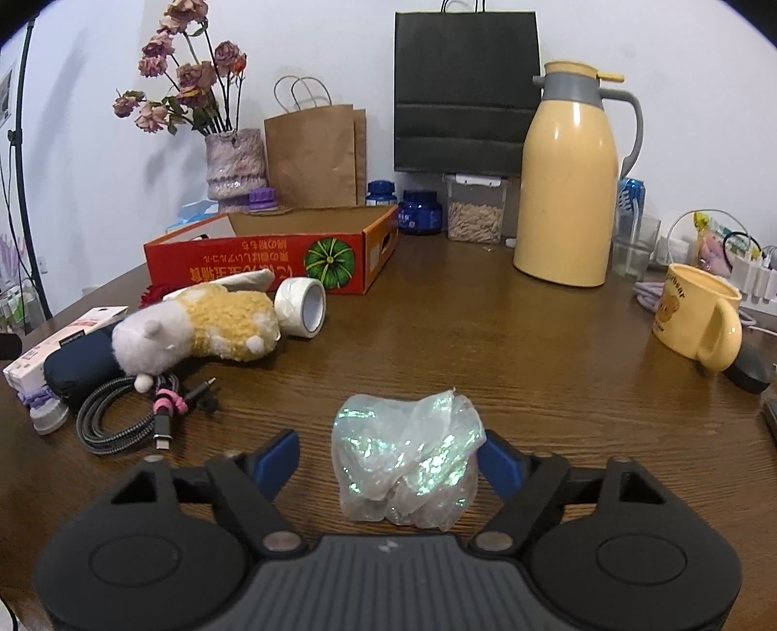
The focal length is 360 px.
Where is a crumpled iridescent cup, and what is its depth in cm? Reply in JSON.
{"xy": [408, 456], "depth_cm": 12.9}
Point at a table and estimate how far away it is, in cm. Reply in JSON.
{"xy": [510, 350], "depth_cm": 28.9}
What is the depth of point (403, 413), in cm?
14.3
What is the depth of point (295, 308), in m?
0.28
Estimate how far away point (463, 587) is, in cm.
4.5
